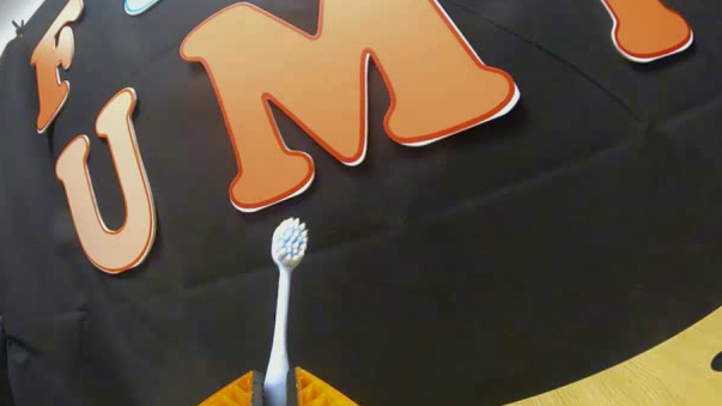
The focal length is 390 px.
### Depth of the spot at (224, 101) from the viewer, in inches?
17.8 in, roughly.

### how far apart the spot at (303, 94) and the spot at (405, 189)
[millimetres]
approx 168 mm

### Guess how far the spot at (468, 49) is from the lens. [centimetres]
Roughly 36.9 cm.

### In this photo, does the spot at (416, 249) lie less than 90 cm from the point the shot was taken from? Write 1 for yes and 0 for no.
1

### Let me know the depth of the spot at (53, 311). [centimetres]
58.9 cm, roughly.

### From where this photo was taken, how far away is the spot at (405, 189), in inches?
About 15.9 in from the camera.

